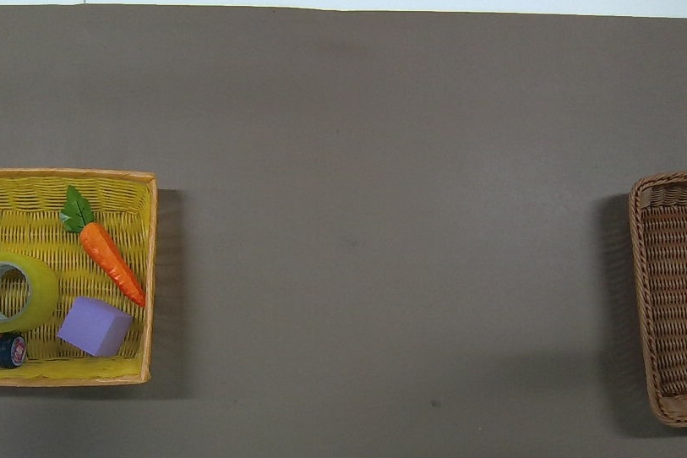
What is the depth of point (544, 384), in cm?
84.0
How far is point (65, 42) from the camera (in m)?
0.88
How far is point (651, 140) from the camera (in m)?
0.88
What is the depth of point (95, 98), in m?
0.88
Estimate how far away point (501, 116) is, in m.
0.88
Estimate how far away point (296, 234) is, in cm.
85.4
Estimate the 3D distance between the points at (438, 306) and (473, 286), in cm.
5.8
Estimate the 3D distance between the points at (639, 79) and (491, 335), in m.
0.45
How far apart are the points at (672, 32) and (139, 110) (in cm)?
82.2
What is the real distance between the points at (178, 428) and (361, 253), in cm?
36.7
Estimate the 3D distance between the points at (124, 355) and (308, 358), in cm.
26.0
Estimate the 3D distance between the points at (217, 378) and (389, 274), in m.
0.29
